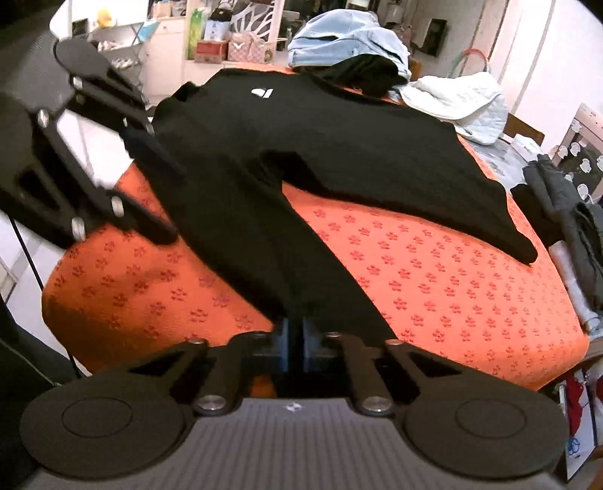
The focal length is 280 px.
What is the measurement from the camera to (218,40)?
190.9cm

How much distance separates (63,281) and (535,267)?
0.566 meters

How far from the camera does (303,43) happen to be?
27.61 inches

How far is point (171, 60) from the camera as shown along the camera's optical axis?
196.9cm

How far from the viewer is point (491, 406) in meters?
0.047

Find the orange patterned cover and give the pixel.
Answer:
(433, 271)

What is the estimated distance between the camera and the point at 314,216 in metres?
0.297

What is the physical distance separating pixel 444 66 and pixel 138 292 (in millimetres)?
4335

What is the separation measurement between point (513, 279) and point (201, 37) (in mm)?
2820

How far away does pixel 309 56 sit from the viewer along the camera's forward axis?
27.02 inches

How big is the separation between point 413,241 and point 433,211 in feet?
0.221

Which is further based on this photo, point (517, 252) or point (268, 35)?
point (268, 35)

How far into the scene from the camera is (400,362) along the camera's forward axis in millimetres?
72

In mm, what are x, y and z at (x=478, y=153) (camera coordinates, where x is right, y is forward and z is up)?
(465, 583, 263)

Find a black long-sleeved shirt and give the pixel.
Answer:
[339,143]

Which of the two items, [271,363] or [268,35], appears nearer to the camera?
[271,363]

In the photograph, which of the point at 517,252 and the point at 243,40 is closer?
the point at 517,252

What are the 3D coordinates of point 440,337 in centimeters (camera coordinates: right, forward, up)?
(13.1, 22.8, -7.5)

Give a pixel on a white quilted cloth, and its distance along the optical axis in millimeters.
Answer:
(459, 101), 639 millimeters

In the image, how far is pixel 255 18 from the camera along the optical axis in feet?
6.228
